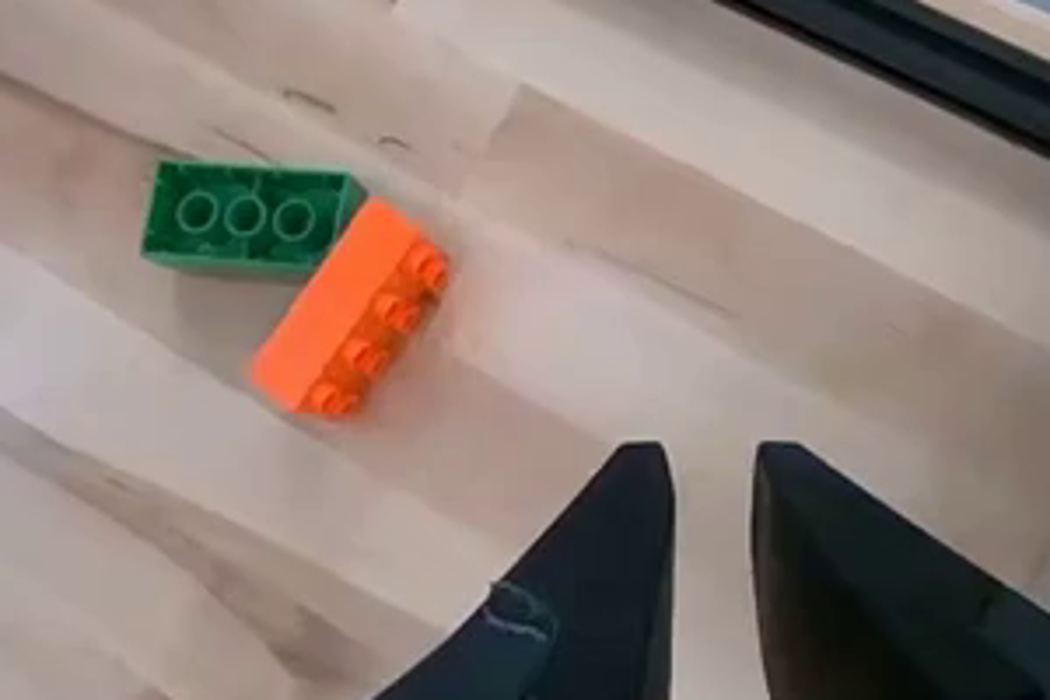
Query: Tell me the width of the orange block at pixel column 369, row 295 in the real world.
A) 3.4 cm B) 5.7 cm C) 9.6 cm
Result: A) 3.4 cm
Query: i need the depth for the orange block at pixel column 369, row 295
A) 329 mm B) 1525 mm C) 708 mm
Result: A) 329 mm
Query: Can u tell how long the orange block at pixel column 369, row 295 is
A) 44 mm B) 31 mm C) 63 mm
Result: C) 63 mm
